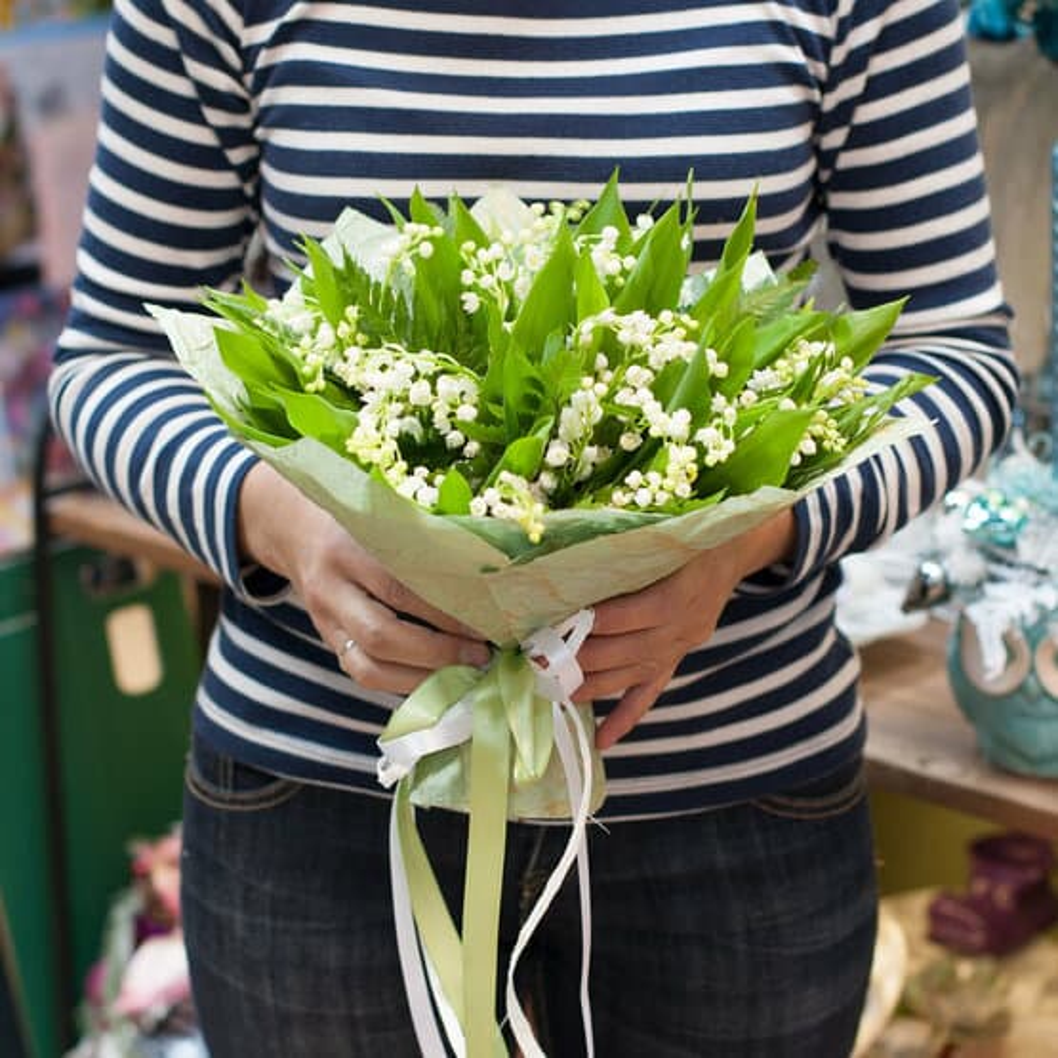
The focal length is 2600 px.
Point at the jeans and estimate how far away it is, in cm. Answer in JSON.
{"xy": [658, 923], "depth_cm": 143.0}
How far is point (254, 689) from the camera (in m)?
1.464
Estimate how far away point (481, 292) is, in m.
1.244
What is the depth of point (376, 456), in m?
1.165
